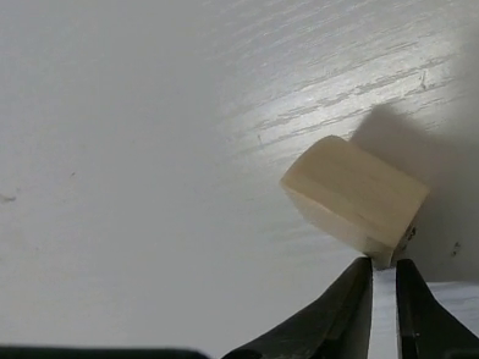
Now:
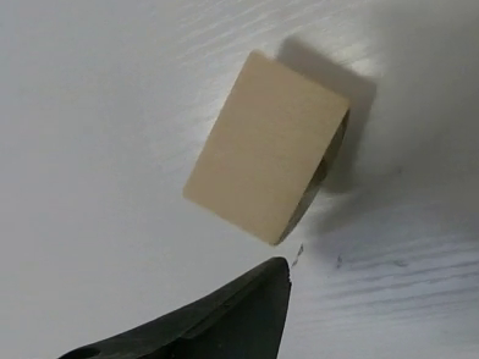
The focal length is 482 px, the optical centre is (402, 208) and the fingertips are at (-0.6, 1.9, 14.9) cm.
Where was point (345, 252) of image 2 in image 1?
[460, 238]
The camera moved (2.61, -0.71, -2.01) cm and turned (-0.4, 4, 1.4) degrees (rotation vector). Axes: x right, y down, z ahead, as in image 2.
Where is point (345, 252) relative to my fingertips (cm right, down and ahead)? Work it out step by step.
Match in image 1: (460, 238)
Lens distortion: small
Without the rotation = (460, 238) rotated by (0.4, -4, -1.4) degrees = (427, 233)
Parallax in x = 427 − 345 = 82 px
Pixels from centre = 427 − 402 = 25 px
Depth = (focal length × move right − pixels from centre × move ahead) ÷ parallax = (482 × 2.61 − 25 × (-2.01)) ÷ 82 = (1258.02 − (-50.25)) ÷ 82 = 1308.27 ÷ 82 = 16.0 cm
Right of the camera = (x − centre x) × depth ÷ focal length = (345 − 402) × 16.0 ÷ 482 = -1.9 cm
Down from the camera = (y − centre y) × depth ÷ focal length = (252 − 208) × 16.0 ÷ 482 = 1.5 cm
From the fingertips = (right, down, depth) − fingertips = (-1.9, 1.5, 16.0) − (-0.6, 1.9, 14.9) = (-1.3, -0.4, 1.1) cm
Would the fingertips close on that exact spot? maybe
